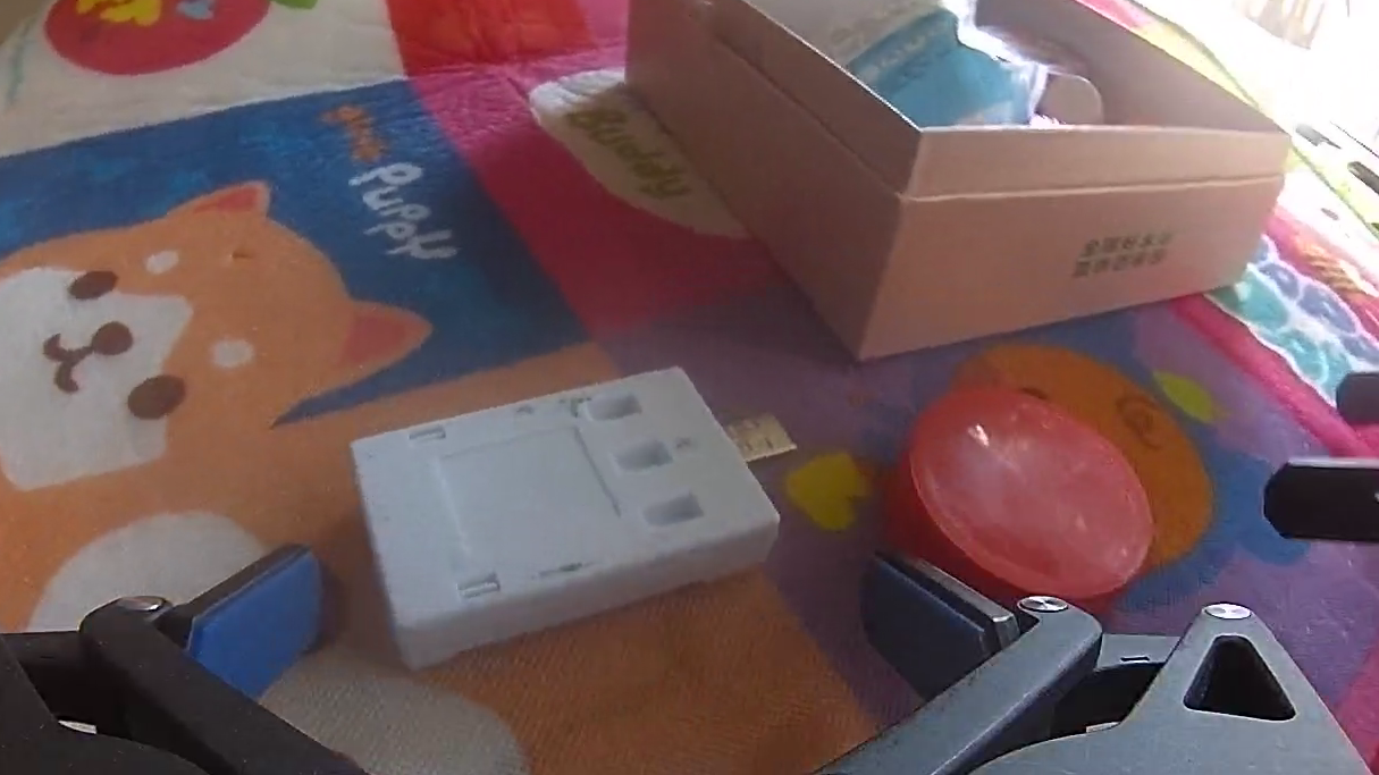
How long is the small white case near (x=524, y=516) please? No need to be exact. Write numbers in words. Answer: seven centimetres
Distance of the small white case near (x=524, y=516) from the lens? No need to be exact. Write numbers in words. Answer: fifteen centimetres
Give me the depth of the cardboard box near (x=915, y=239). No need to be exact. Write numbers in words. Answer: twenty centimetres
